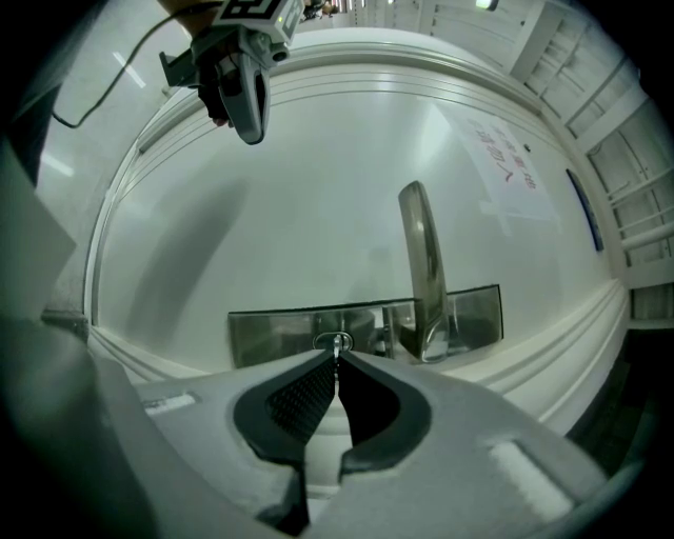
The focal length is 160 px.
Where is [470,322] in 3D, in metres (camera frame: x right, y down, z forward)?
(0.143, 0.060, 0.139)

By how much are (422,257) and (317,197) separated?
14.6 cm

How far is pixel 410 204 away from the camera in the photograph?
10.6 cm

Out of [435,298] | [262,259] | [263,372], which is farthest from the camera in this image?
[262,259]

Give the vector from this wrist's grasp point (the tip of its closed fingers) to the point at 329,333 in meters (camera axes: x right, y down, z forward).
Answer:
(-0.002, 0.011, 0.043)

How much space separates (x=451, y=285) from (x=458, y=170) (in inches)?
6.95

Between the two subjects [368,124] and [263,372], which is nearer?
[263,372]

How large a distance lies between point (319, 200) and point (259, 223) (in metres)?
0.082

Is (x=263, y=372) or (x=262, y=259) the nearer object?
(x=263, y=372)

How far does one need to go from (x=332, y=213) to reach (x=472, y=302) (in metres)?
0.191

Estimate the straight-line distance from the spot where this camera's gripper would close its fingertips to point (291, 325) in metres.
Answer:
0.064

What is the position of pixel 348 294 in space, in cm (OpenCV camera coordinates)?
(1.0, 2.8, 16.3)

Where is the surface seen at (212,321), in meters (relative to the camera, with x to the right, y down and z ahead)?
(-0.163, 0.070, 0.168)

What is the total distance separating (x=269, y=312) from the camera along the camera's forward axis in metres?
0.163

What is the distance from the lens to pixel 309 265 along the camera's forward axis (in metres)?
0.172

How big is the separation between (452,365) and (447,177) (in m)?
0.238

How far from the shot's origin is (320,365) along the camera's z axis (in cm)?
8.9

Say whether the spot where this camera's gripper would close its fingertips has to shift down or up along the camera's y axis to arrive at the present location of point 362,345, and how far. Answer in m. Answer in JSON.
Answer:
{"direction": "down", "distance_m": 0.023}

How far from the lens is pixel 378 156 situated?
0.637 feet

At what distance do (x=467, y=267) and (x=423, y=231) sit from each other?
0.112 metres

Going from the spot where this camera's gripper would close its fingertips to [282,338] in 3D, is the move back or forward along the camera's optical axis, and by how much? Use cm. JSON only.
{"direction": "forward", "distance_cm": 4.5}

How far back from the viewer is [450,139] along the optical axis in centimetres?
19.4

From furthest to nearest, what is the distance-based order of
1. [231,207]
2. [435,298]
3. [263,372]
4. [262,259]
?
1. [231,207]
2. [262,259]
3. [435,298]
4. [263,372]

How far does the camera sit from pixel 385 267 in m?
0.165

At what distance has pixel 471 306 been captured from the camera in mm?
142

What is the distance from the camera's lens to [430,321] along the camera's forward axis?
9.1 centimetres
